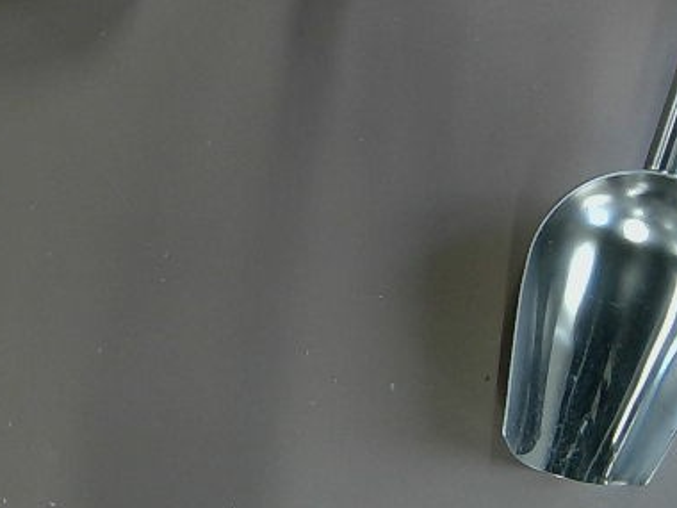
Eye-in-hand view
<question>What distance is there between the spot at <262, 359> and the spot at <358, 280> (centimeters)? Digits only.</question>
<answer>6</answer>
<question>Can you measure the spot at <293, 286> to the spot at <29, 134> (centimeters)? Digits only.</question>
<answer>15</answer>
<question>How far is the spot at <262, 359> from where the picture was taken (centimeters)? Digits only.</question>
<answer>40</answer>
